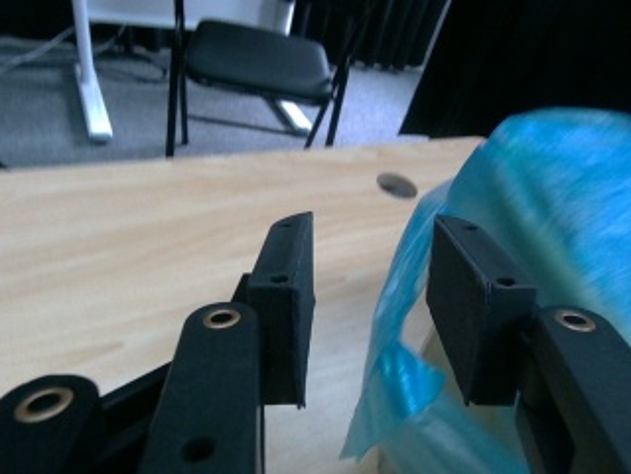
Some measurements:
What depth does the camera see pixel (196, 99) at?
roughly 1.72 m
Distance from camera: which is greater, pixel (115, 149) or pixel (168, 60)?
pixel (168, 60)
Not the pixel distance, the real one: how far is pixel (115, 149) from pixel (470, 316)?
roughly 1.53 m
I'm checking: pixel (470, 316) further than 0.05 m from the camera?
yes
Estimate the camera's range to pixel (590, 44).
roughly 1.21 m
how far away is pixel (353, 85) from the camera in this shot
roughly 2.28 m
